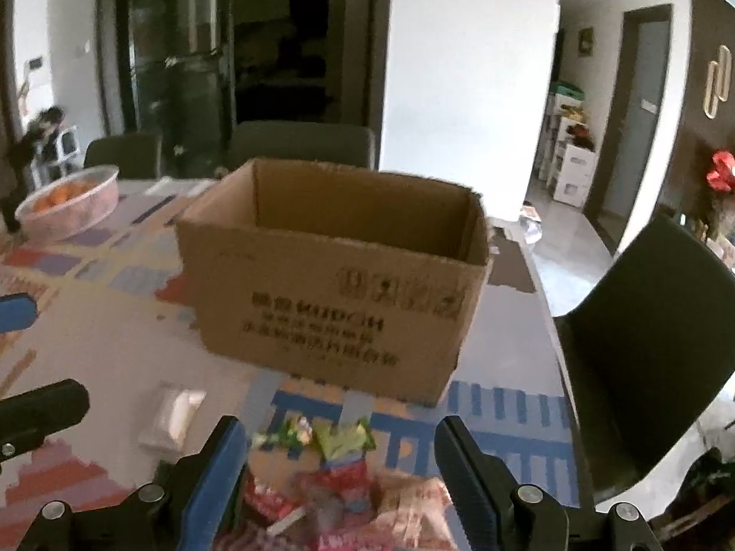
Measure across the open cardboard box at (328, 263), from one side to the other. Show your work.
Physical span ≈ 20.7 cm
Opposite edges: (304, 378), (350, 166)
Span in the image = √((350 − 304)² + (378 − 166)²) = 217 px
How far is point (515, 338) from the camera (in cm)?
37.9
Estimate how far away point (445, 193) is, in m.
0.317
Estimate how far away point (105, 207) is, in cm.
60.2
